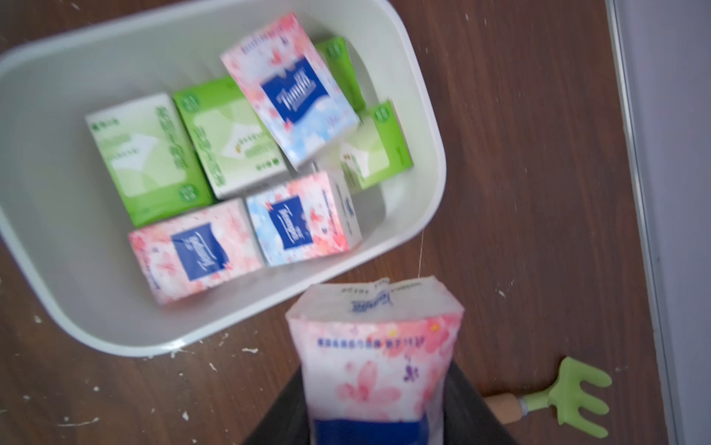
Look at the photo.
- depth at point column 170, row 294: 6.8 inches.
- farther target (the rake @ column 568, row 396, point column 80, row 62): The rake @ column 568, row 396.
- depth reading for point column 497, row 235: 10.7 inches.
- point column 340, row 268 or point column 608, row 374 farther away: Point column 608, row 374.
